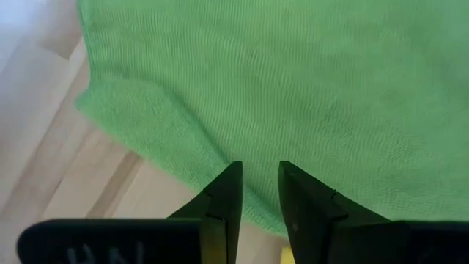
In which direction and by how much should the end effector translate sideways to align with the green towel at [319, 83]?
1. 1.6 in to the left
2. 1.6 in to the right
2

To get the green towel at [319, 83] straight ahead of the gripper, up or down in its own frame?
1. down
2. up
2

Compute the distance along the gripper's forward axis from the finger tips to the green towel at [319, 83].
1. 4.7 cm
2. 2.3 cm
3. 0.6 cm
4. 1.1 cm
1

